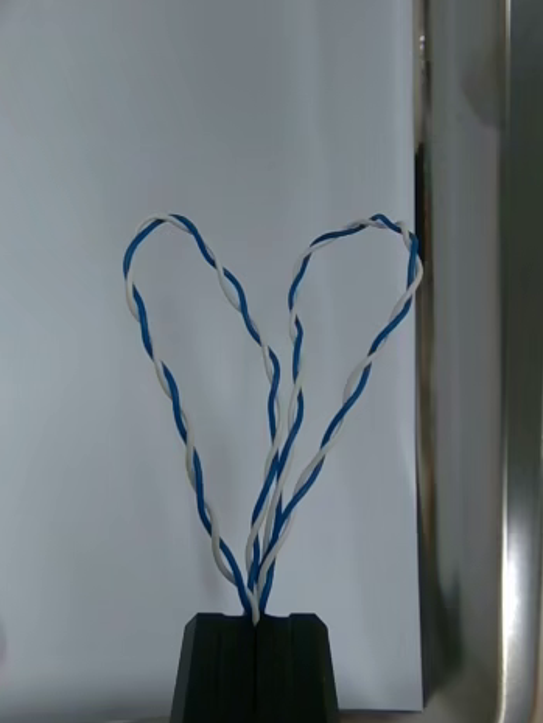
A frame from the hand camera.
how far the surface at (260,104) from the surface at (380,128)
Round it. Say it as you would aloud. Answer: three centimetres
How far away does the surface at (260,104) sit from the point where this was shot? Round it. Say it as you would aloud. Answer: sixteen centimetres
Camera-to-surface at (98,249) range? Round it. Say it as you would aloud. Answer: sixteen centimetres
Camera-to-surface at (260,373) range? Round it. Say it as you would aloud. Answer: seventeen centimetres
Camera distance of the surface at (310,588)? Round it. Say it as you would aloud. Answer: nineteen centimetres
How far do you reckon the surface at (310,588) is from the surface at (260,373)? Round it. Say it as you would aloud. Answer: seven centimetres
